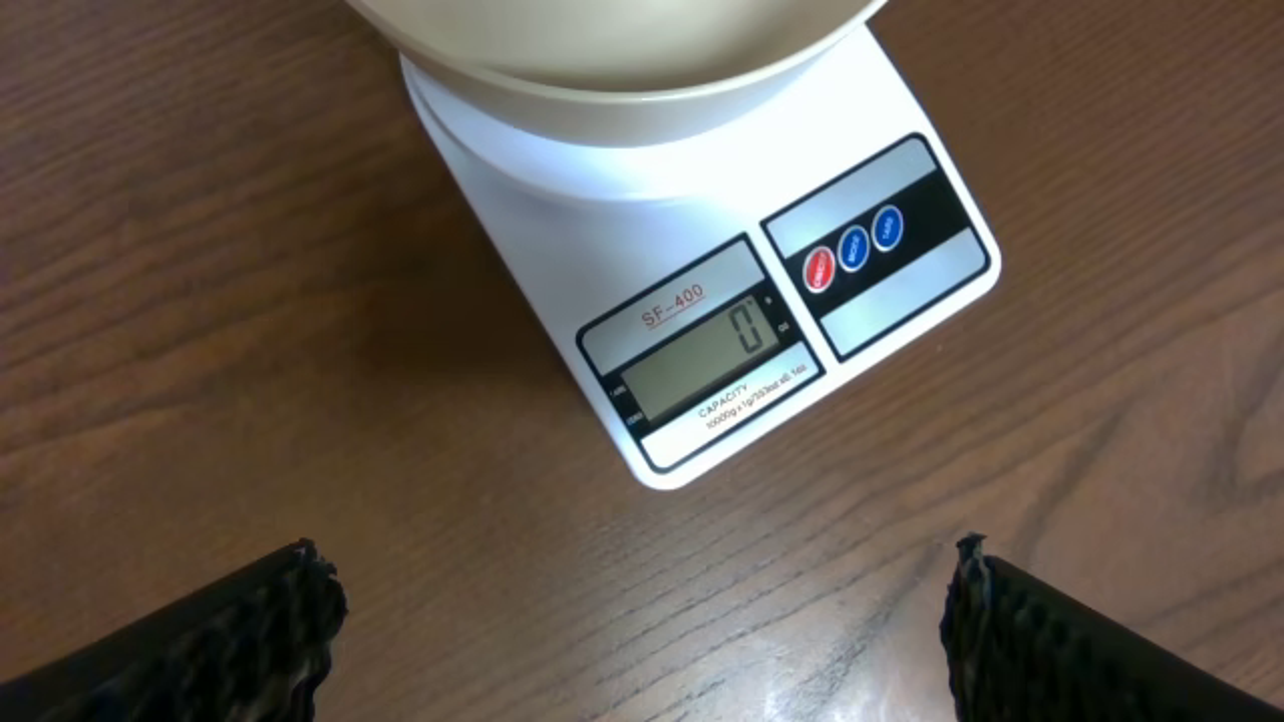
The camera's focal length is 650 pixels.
Operator: Based on the photo, is the display at column 733, row 339 narrow enough to grip with fingers that open to 0.32 inches?
Robot: No
Operator: What displacement of the scale at column 737, row 257, in camera-frame left/right, up/down and forward/back, would make it coincide with the display at column 733, row 339? Report lengths in inches. Count right and up and forward as positive.
Robot: [-0.1, -1.1, +0.0]
